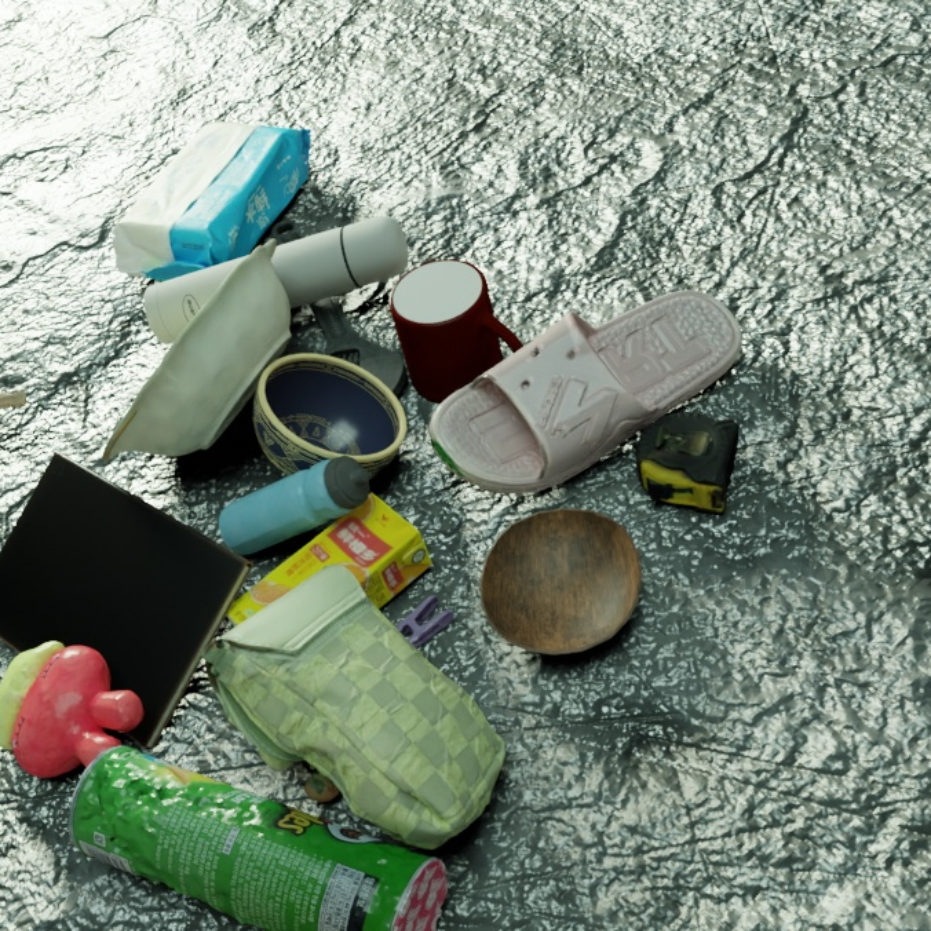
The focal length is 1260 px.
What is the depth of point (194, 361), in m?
0.932
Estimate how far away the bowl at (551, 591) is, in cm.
81.6
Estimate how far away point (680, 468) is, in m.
0.830
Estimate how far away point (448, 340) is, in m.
0.909
